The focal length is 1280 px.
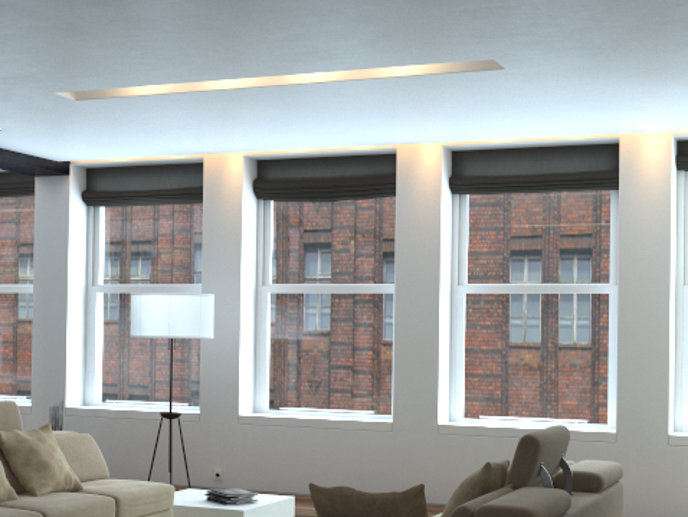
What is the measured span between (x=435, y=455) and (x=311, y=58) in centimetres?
438

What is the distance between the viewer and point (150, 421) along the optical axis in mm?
11636

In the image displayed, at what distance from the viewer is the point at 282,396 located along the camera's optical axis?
11.5 metres

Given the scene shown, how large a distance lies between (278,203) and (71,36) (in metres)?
4.94

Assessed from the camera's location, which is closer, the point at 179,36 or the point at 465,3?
the point at 465,3

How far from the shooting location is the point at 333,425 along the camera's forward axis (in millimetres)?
10999

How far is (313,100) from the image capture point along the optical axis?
8737 mm

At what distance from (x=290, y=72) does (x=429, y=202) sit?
3.23 metres

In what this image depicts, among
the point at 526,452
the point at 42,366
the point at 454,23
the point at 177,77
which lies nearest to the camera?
the point at 526,452

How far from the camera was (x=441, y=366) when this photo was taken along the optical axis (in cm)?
1075

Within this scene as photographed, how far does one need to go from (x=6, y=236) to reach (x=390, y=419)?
446 centimetres

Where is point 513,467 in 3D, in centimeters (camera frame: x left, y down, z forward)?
(-81, 100, 616)

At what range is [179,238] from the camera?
39.6 ft

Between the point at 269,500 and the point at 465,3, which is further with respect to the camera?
the point at 269,500

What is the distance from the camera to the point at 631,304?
10.2 metres

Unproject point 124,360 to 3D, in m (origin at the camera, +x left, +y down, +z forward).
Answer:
(2.11, 0.98, 12.15)

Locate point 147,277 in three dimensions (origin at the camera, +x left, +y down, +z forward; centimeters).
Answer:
(189, 18, 1216)

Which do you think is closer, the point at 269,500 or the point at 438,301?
the point at 269,500

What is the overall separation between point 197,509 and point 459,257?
3497 millimetres

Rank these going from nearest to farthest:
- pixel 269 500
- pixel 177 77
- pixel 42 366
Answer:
pixel 177 77, pixel 269 500, pixel 42 366

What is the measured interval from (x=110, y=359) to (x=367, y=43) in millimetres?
6068

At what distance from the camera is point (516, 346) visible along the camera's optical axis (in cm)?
1082

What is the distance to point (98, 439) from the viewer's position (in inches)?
465
